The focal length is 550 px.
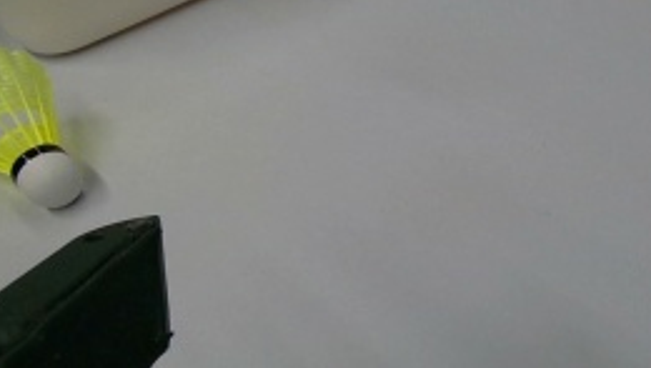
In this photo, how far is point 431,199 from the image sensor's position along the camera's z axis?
0.784 feet

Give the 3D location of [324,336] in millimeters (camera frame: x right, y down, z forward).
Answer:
(0, 56, 199)

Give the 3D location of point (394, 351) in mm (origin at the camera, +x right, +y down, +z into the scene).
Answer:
(24, 59, 189)

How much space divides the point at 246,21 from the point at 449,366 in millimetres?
294

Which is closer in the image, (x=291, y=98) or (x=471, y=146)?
(x=471, y=146)

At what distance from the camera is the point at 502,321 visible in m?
0.190

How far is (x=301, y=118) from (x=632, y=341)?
0.629 feet

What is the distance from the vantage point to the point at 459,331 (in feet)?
0.622

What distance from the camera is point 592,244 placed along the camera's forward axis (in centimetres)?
20.6

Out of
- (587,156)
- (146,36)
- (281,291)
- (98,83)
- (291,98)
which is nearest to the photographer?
(281,291)

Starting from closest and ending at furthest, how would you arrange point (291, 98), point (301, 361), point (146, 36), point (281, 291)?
point (301, 361) < point (281, 291) < point (291, 98) < point (146, 36)

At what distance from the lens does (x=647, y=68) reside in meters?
0.284

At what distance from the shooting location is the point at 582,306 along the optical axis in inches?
7.37

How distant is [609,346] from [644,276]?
3.5 cm

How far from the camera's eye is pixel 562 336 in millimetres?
181

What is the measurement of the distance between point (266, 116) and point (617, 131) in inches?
7.13

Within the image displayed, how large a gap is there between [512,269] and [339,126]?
4.85 inches

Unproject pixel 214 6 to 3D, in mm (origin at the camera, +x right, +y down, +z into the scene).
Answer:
(-82, -133, 419)

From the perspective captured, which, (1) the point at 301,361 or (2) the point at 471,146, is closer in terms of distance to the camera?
(1) the point at 301,361

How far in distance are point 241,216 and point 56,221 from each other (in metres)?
0.091

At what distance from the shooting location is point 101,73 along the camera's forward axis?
36.7 centimetres

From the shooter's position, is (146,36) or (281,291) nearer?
(281,291)

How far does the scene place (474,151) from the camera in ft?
0.843
